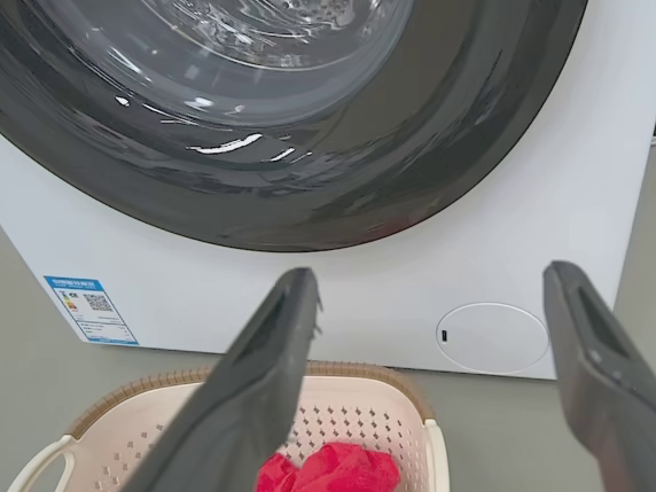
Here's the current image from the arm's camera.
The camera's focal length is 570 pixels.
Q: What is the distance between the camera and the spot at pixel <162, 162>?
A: 0.513 meters, roughly.
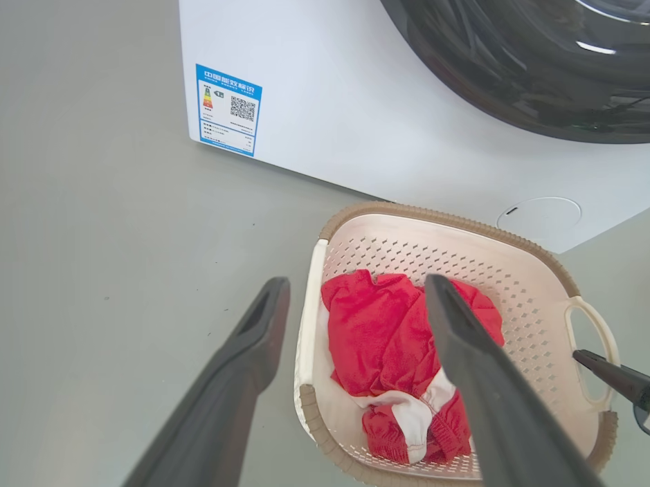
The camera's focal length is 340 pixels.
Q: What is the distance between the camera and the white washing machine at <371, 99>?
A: 0.367 meters, roughly.
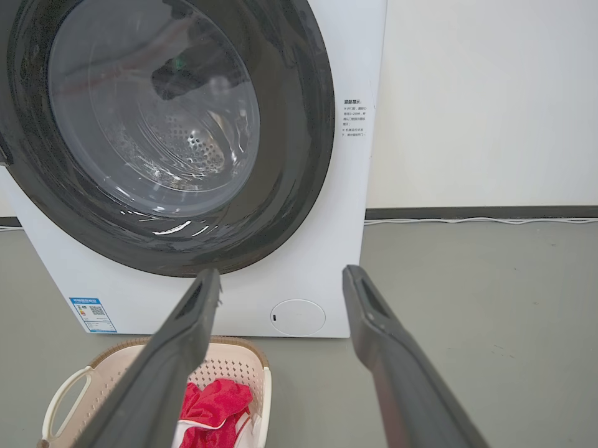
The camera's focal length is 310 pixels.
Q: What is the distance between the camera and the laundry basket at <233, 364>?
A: 0.545 meters, roughly.
